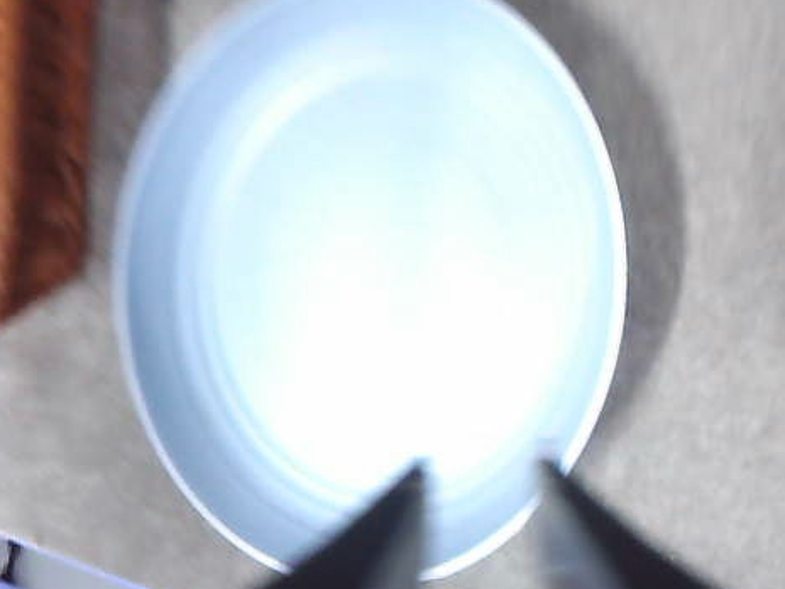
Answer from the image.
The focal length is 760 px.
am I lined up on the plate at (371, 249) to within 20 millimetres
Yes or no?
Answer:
No
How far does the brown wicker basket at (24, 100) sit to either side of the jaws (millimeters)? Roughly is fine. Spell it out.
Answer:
One hundred sixty-nine millimetres left
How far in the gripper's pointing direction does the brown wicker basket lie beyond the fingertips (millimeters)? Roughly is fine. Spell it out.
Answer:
One hundred eighty-nine millimetres
